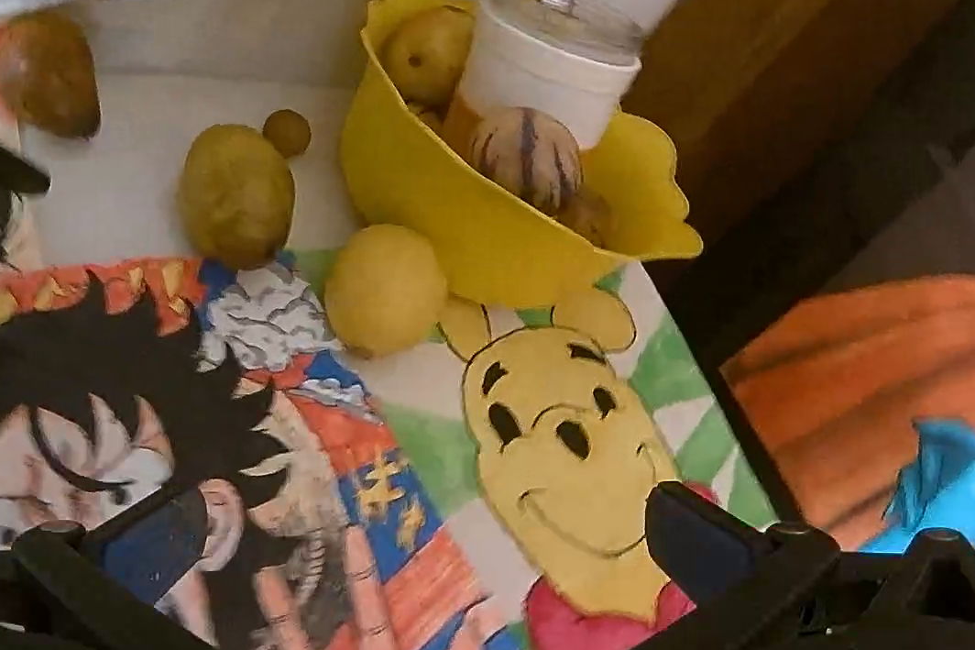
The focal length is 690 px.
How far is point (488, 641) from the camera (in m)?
0.248
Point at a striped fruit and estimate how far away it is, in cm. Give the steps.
Pixel: (527, 152)
Opposite edges: (480, 122), (581, 186)
Size in pixels = √((581 - 480)² + (186 - 122)²) = 120 px
Real size ≈ 5.1 cm
Depth = focal length · real size / size in pixels = 690 · 5.1 / 120 = 29.3 cm
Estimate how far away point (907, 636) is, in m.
0.054
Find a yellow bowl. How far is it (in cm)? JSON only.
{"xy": [501, 251], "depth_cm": 31.3}
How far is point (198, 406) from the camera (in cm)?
26.2
